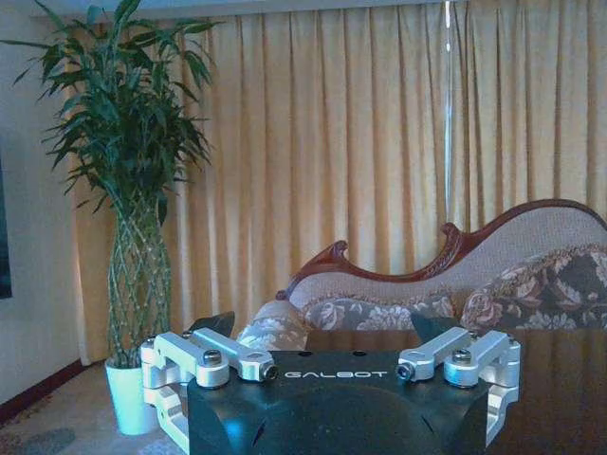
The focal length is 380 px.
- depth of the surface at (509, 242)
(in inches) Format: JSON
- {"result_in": 72.5}
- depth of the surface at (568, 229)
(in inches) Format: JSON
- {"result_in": 70.9}
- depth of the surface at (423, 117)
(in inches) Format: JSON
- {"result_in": 93.7}
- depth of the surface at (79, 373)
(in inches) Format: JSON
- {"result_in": 98.1}
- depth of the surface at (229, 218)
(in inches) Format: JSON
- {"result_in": 98.6}
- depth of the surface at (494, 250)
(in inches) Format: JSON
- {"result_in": 72.9}
